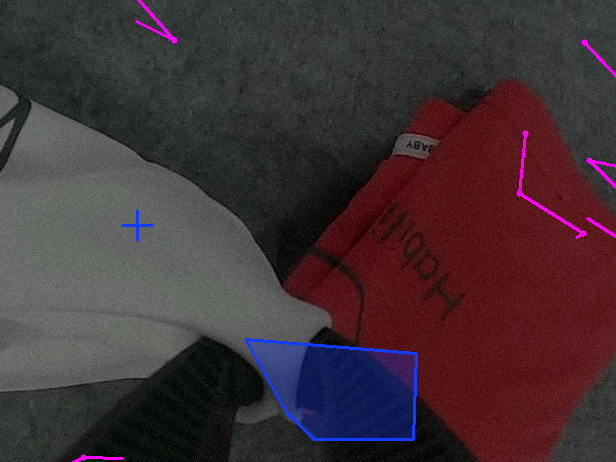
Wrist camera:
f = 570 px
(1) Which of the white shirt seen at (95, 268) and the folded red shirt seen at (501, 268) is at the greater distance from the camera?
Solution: The folded red shirt
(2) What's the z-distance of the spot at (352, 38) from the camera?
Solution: About 289 millimetres
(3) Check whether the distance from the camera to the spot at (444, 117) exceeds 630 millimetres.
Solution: No
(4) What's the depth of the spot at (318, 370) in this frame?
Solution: About 118 millimetres
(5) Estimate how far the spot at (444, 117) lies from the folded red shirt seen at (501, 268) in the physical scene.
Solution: About 76 millimetres
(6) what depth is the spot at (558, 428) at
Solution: About 273 millimetres
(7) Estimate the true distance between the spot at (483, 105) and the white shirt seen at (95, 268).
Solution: About 188 millimetres
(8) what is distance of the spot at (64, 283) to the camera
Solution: About 129 millimetres
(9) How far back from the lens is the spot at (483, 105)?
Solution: About 254 millimetres
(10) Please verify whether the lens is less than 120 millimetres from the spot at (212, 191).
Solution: No
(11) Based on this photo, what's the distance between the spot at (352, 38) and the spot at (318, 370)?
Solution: About 213 millimetres
